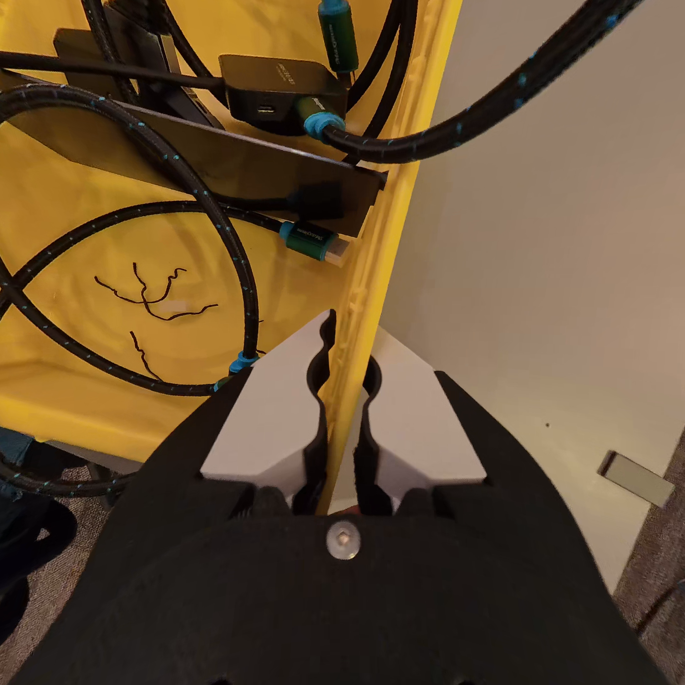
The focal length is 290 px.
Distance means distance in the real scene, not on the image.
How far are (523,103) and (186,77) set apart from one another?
0.14 meters

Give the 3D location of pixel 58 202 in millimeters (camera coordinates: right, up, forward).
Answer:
(-166, 82, 168)

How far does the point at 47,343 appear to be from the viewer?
0.18 meters

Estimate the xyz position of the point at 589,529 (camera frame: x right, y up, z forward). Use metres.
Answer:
(0.166, -0.126, 0.193)

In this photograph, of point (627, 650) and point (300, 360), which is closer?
point (627, 650)

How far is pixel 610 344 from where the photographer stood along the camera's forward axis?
191 millimetres

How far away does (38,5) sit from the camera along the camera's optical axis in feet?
0.46

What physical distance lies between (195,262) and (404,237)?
13.7 cm

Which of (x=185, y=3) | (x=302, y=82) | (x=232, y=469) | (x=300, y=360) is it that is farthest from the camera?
(x=185, y=3)

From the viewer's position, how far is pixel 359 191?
0.12 meters

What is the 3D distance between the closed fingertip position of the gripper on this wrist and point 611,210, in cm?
19.5

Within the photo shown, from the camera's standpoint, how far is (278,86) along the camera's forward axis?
131mm

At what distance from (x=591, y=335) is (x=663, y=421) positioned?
0.07 m

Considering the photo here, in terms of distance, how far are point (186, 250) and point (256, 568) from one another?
0.19 meters

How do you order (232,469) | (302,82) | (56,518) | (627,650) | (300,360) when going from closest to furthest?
1. (627,650)
2. (232,469)
3. (300,360)
4. (302,82)
5. (56,518)

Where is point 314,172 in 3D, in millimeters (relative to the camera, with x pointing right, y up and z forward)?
(-12, 71, 119)

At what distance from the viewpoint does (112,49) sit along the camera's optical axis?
0.12 metres

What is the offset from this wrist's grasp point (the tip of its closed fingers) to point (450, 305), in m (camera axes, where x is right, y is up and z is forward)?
(0.071, 0.009, 0.039)

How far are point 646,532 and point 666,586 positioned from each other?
0.611 ft

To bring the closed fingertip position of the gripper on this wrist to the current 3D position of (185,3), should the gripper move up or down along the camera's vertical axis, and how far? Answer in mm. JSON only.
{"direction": "up", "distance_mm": 187}

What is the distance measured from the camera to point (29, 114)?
0.434ft

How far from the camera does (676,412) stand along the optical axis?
0.628ft

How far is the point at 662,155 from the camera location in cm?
18.9

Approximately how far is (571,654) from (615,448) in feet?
0.71

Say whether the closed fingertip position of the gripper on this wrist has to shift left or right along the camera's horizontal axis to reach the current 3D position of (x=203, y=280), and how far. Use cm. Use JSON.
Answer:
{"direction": "left", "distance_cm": 9.0}

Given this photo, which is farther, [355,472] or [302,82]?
[355,472]

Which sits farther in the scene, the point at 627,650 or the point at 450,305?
the point at 450,305
